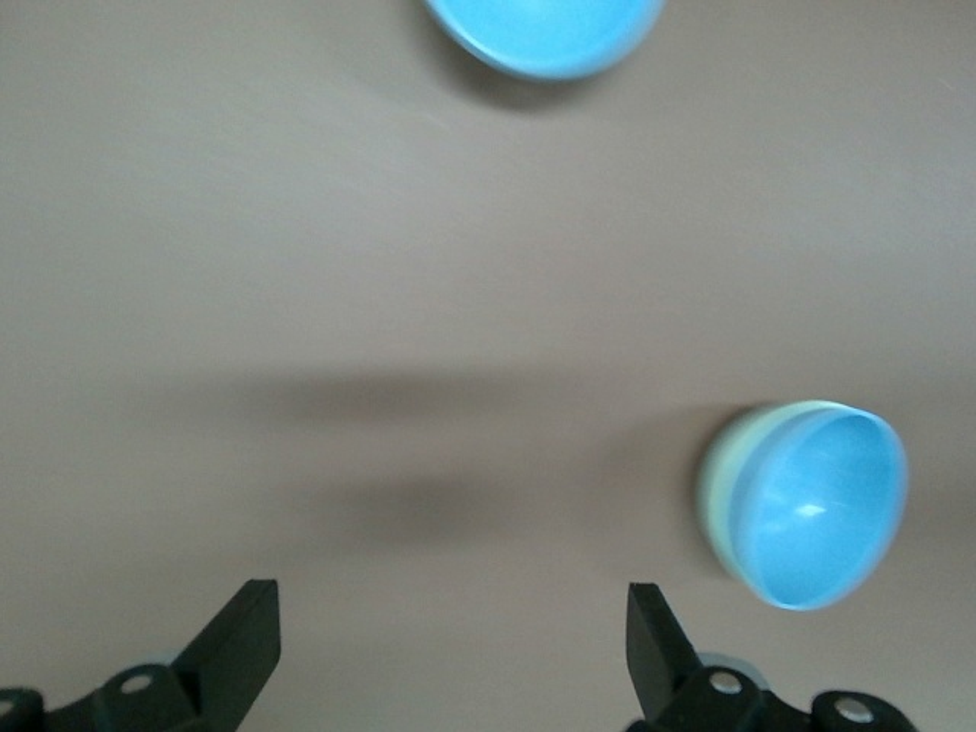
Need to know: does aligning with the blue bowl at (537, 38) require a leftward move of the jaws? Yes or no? no
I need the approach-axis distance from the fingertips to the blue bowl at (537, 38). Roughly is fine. The blue bowl at (537, 38): 8 in.
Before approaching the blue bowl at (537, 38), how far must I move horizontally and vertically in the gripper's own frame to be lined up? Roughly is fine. You'd move 1 in to the right and 9 in up.
